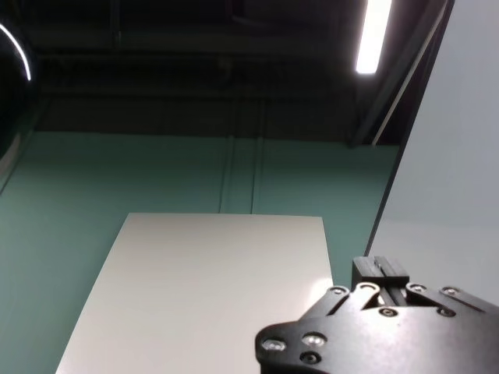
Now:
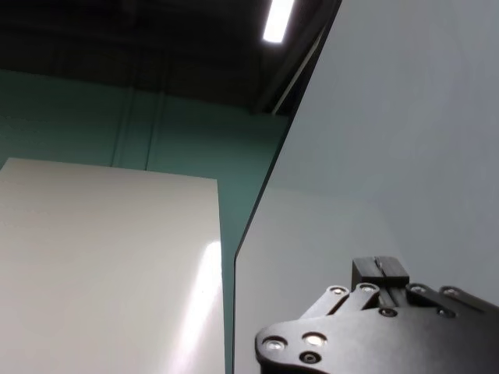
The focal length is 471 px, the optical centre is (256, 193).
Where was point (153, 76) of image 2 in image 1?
[251, 123]
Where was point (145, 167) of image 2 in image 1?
[250, 211]
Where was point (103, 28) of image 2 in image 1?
[203, 85]
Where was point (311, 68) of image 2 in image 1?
[421, 89]
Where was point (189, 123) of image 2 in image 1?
[288, 164]
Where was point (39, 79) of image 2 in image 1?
[150, 139]
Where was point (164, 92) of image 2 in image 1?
[262, 137]
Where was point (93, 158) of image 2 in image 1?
[202, 206]
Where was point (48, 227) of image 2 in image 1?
[167, 276]
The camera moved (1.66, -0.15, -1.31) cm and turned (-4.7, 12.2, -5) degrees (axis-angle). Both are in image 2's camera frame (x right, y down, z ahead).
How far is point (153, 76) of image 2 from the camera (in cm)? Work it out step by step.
Match in image 1: (251, 123)
Lens distortion: small
Corrected for the turn = (251, 123) rotated by (4.7, -12.2, 5) degrees = (156, 76)
Parallax in x = 156 - 153 = 3 px, too small to triangulate
Depth by eye ≈ 241.7 cm
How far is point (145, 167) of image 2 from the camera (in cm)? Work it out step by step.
Match in image 1: (250, 211)
Lens distortion: small
Corrected for the turn = (250, 211) rotated by (4.7, -12.2, 5) degrees = (148, 167)
Parallax in x = 148 - 145 = 3 px, too small to triangulate
Depth by eye ≈ 204.2 cm
